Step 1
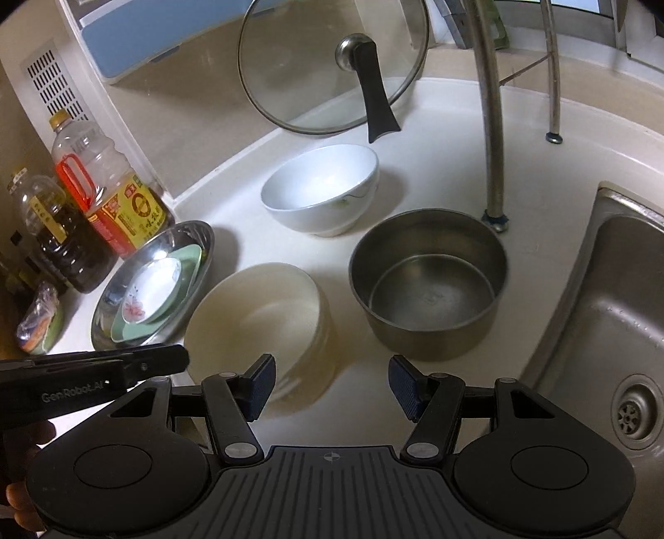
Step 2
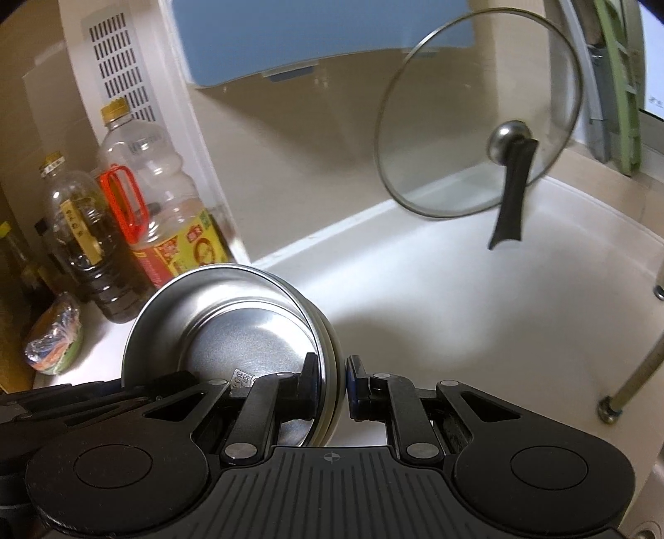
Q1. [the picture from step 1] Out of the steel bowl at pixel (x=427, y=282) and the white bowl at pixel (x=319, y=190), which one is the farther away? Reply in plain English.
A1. The white bowl is farther.

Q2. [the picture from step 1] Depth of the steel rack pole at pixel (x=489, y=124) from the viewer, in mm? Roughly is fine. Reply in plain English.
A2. Looks like 191 mm.

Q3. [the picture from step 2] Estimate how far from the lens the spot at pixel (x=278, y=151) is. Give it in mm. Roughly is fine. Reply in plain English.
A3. The camera is 303 mm from the spot at pixel (x=278, y=151).

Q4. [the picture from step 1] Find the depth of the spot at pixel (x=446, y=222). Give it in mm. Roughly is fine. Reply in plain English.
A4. About 239 mm from the camera.

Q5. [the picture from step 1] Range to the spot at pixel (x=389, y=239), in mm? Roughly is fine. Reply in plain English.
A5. Maybe 249 mm.

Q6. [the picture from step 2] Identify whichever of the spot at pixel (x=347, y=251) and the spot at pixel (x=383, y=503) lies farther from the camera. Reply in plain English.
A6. The spot at pixel (x=347, y=251), it's more distant.

